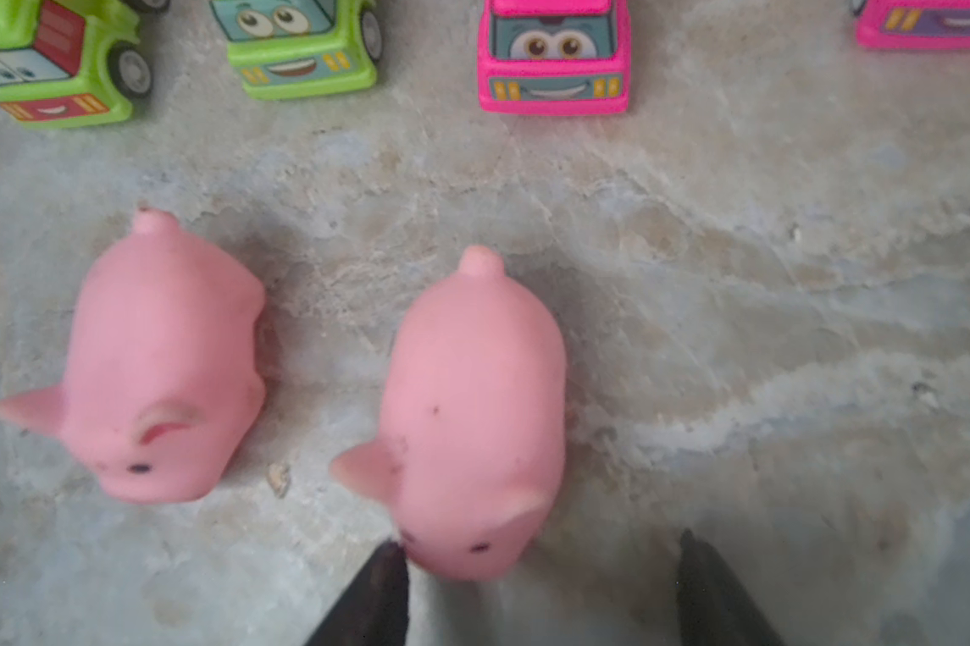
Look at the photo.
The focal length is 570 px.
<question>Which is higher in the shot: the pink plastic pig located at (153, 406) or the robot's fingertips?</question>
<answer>the pink plastic pig located at (153, 406)</answer>
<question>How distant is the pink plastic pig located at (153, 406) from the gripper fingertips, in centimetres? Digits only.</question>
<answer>6.8</answer>
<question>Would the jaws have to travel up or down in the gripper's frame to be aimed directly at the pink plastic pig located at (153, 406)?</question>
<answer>up</answer>
